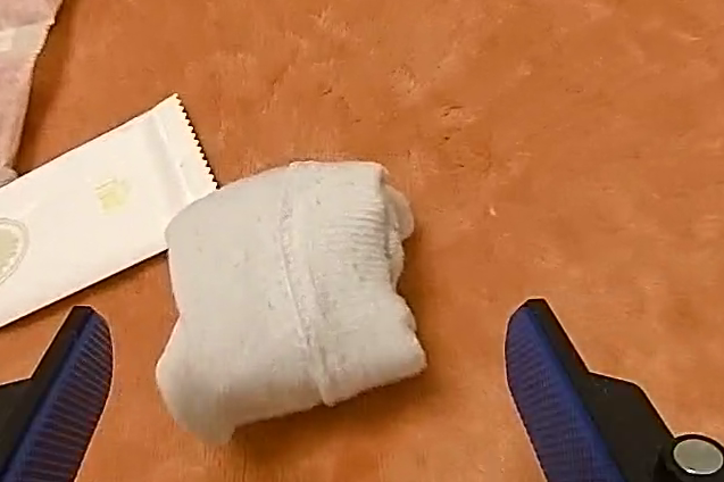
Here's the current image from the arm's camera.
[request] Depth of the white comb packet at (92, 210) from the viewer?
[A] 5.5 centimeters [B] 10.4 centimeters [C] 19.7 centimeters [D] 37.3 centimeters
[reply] C
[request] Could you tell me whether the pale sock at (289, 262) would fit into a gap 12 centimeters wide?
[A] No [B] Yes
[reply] B
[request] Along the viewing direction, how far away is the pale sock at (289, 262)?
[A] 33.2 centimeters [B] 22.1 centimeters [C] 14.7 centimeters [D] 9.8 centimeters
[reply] C
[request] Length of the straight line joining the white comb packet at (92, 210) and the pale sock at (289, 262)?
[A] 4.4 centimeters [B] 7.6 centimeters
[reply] B
